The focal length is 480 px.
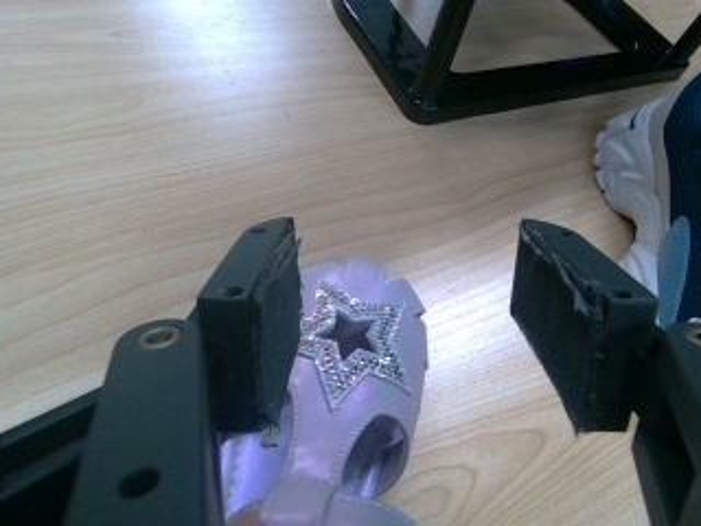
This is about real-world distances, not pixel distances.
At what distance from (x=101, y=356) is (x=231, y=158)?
11.6 cm

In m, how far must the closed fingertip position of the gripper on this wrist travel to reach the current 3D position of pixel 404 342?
0.07

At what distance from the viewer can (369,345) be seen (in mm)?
156

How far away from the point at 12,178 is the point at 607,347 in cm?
25.4

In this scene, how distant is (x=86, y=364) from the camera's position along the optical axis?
0.19 m

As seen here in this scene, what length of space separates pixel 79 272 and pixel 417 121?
0.20 metres

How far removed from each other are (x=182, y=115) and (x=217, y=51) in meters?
0.06

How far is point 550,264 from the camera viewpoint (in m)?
0.09

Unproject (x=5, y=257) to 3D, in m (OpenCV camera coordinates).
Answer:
(-0.143, -0.002, 0.205)

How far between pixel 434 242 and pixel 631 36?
0.970 feet

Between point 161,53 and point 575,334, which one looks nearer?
point 575,334

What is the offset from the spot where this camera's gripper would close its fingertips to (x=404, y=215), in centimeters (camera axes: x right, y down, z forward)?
(1.8, -2.0, 14.5)

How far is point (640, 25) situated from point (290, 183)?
35.4 centimetres

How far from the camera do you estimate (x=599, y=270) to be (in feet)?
0.27

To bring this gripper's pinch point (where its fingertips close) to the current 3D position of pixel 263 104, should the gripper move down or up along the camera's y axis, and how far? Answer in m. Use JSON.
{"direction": "up", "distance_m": 0.088}

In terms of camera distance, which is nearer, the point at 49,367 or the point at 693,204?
the point at 49,367

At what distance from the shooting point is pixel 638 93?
1.168 ft

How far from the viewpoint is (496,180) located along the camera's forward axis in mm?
277

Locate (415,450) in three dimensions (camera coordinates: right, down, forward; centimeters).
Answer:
(2.6, 7.5, 18.8)

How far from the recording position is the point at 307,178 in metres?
0.26

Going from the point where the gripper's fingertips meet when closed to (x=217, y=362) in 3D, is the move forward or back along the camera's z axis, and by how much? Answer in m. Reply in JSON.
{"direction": "back", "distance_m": 0.027}

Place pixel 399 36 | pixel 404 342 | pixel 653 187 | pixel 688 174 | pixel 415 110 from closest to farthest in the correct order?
pixel 404 342
pixel 688 174
pixel 653 187
pixel 415 110
pixel 399 36

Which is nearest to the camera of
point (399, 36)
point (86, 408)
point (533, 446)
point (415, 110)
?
point (86, 408)

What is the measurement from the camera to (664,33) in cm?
41.9

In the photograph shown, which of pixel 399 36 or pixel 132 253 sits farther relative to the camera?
pixel 399 36

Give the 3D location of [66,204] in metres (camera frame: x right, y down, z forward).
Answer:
(-0.129, -0.027, 0.223)

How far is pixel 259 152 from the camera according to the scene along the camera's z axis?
25.9 cm
